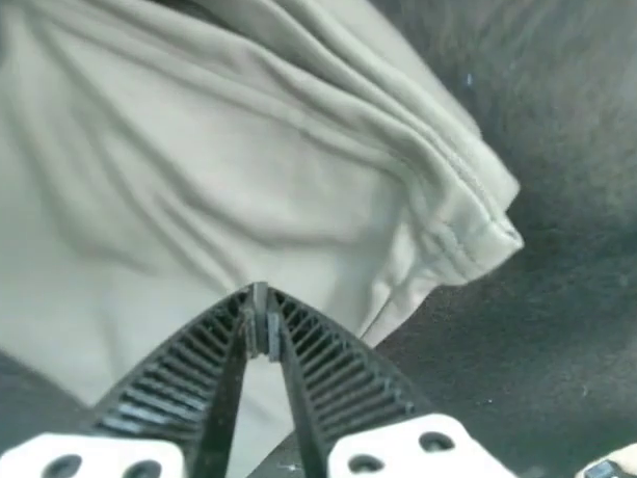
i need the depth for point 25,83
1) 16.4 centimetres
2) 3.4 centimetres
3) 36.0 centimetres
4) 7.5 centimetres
1)
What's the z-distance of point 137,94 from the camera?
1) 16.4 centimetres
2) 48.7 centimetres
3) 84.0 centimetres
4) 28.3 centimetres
1)
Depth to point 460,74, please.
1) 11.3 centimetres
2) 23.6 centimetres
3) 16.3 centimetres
3)
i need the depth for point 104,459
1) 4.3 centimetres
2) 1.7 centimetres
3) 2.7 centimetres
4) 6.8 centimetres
4)
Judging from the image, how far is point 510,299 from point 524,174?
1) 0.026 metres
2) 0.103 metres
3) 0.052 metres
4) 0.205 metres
3)
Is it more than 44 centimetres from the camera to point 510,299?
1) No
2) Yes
1)
